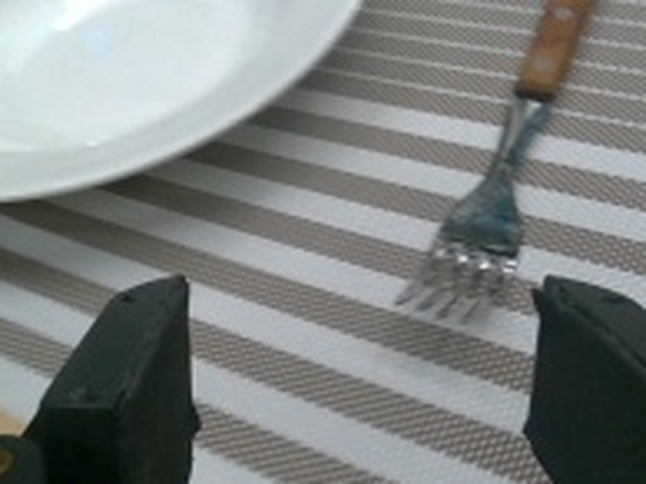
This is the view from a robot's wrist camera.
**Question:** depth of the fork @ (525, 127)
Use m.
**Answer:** 0.236 m

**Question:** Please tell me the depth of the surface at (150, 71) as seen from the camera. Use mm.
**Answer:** 284 mm

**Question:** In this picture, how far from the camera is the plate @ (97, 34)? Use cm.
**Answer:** 30.6 cm

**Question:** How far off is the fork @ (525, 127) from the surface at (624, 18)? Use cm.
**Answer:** 6.7 cm

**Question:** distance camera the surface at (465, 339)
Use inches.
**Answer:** 7.6 in

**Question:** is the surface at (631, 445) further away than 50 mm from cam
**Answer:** yep

